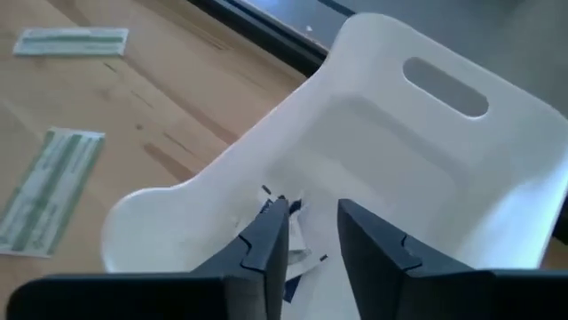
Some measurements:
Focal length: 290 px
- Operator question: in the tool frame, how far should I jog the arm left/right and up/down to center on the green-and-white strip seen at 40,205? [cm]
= 17.2 left, 3.6 down
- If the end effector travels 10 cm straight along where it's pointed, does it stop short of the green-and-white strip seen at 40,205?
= no
